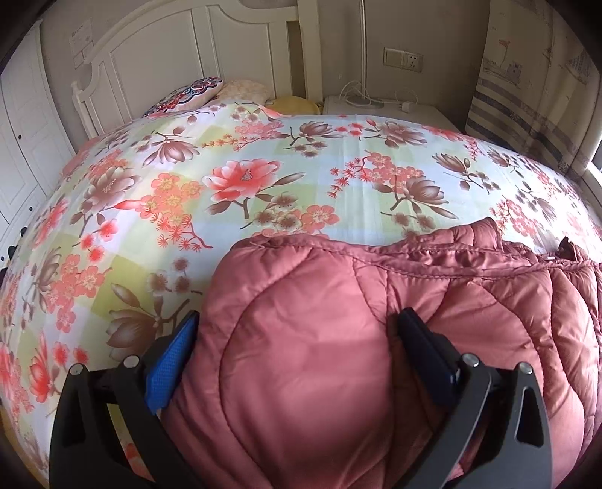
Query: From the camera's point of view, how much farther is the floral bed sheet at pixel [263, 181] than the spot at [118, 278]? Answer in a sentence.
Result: The front-to-back separation from the spot at [118, 278] back to the floral bed sheet at pixel [263, 181] is 0.087 m.
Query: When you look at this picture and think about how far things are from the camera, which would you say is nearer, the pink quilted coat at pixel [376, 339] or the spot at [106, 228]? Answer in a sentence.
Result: Comparing the pink quilted coat at pixel [376, 339] with the spot at [106, 228], the nearer to the camera is the pink quilted coat at pixel [376, 339].
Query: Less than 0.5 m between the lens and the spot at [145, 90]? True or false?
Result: false
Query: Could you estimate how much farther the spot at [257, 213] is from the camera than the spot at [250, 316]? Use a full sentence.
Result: The depth of the spot at [257, 213] minus the depth of the spot at [250, 316] comes out to 0.119 m.
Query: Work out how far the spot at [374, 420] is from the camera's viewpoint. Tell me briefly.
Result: The depth of the spot at [374, 420] is 0.075 m.
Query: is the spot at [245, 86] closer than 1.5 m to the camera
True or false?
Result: true
